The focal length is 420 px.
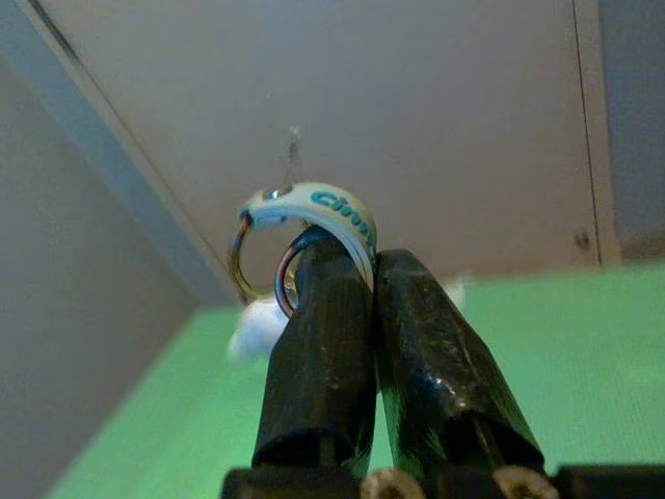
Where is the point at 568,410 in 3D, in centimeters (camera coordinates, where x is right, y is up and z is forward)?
(16.9, -11.8, 30.0)

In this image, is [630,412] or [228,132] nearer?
[630,412]

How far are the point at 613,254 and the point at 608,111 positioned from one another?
1.034 feet

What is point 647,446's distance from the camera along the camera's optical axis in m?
0.263

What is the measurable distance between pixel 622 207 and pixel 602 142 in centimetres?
15.5

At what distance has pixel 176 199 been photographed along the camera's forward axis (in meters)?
0.935

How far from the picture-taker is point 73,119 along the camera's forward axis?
88.0 cm

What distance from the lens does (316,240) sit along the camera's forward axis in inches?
3.54

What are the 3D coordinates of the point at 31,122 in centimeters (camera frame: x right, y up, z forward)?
(-61.5, 25.0, 85.7)

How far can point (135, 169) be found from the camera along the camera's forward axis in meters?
0.917

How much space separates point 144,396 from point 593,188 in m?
0.836

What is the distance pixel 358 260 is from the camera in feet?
0.268

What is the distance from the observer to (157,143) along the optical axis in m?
0.883

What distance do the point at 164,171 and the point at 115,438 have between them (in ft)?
1.976

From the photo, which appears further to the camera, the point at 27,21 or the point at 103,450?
the point at 27,21

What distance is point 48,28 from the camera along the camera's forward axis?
80.9cm

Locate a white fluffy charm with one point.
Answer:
(255, 327)

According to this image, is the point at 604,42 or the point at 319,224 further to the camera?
the point at 604,42
